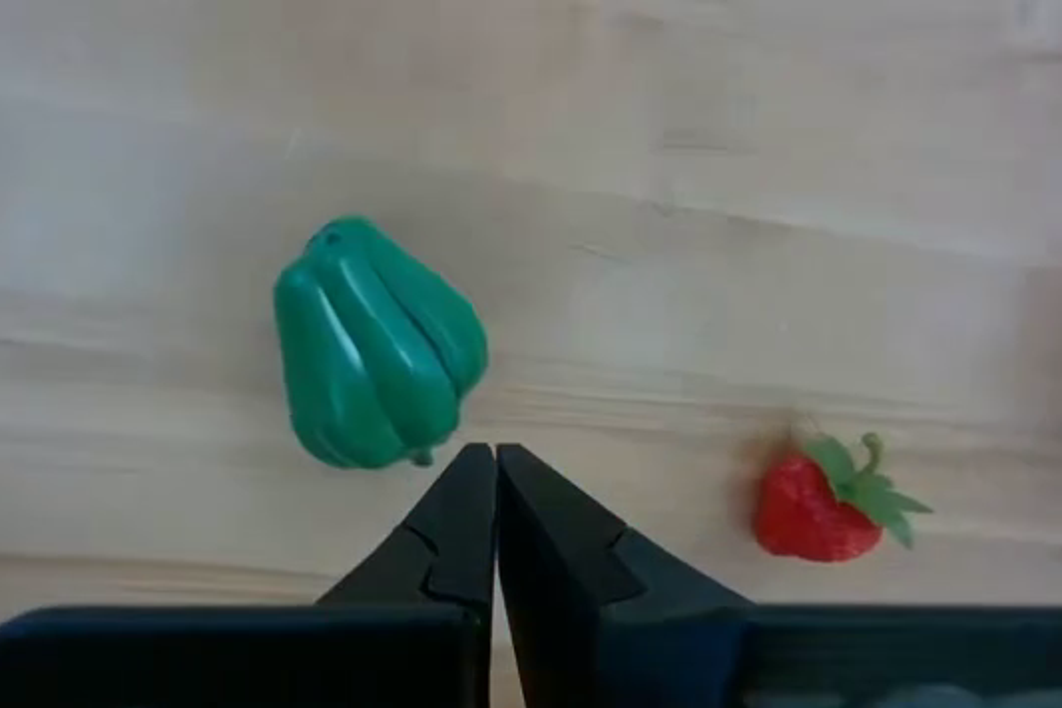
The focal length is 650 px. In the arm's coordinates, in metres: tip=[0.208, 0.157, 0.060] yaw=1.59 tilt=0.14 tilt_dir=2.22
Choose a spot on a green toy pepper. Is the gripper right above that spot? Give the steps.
Green toy pepper: pixel (377, 373)
Where the gripper would land: (477, 417)
Gap right in the picture ≈ -0.021 m
Gap up in the picture ≈ 0.011 m
Picture right, in the arm's axes = (cos(yaw), sin(yaw)) = (cos(1.59), sin(1.59)) = (-0.019, 1.000)
Picture up, in the arm's axes = (-sin(yaw), cos(yaw)) = (-1.000, -0.019)
Move = gap right · picture right + gap up · picture up = -0.021 · (-0.019, 1.000) + 0.011 · (-1.000, -0.019) = (-0.011, -0.021) m
Target = tip + move = (0.208, 0.157) + (-0.011, -0.021) = (0.197, 0.136) m
Distance to move = √((-0.011)² + (-0.021)²) = 0.024 m
Lined up (within 0.02 m)? 0.024 ≥ 0.02, so no
